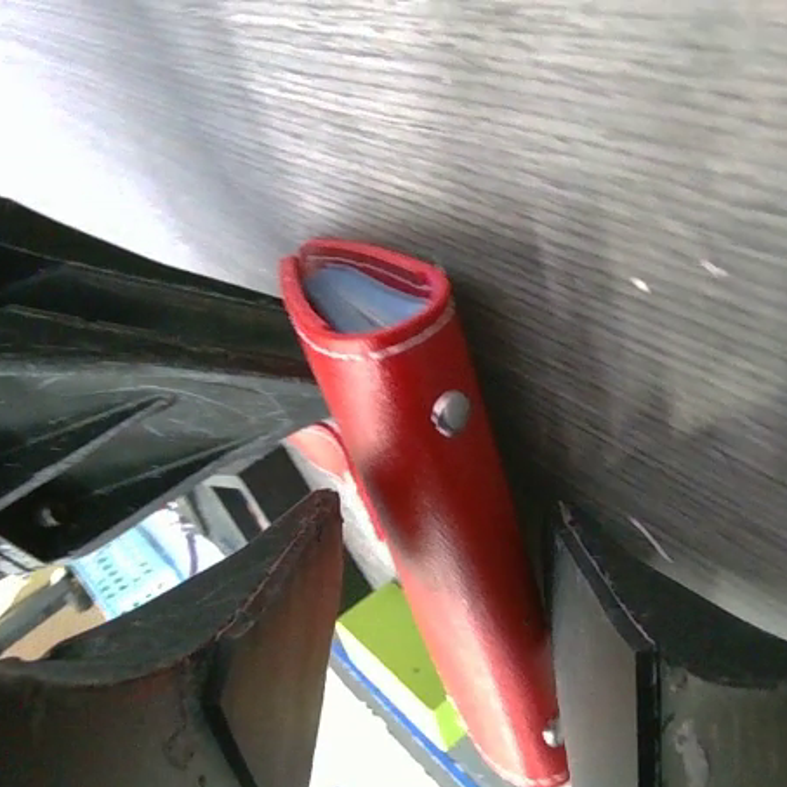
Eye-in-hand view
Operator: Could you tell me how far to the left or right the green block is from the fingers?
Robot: Left: 2.1 cm
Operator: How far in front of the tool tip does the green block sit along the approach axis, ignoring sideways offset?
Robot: ~1.5 cm
